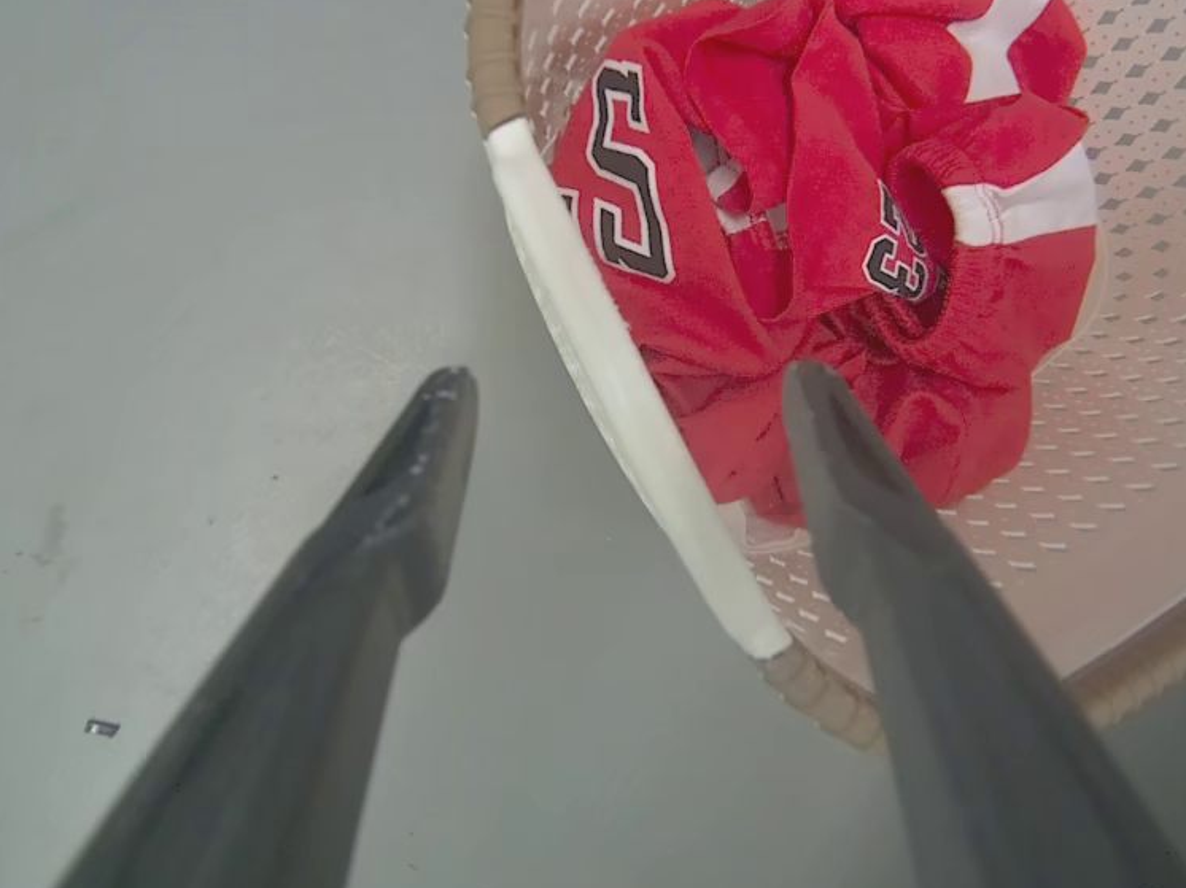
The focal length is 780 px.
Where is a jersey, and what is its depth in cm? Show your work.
Pixel: (813, 205)
Opposite edges: (766, 0), (992, 480)
Size in pixels = √((992 - 766)² + (480 - 0)²) = 531 px
Real size ≈ 20.4 cm
Depth = focal length · real size / size in pixels = 780 · 20.4 / 531 = 30.0 cm
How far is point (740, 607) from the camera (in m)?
0.14
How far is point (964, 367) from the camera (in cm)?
30.3
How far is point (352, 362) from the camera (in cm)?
30.5
